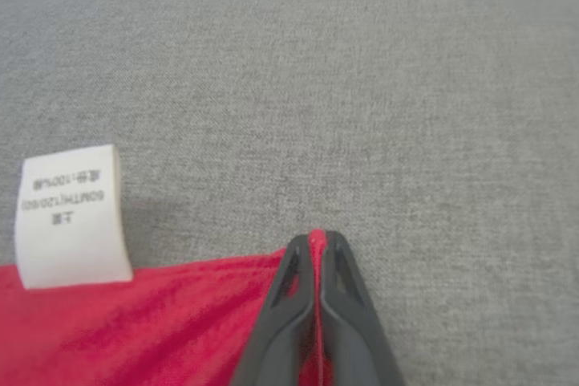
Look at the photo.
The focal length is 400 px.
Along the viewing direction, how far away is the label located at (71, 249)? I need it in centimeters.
It's 8.9 cm away.
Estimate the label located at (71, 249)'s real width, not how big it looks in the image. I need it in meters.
Around 0.024 m across.
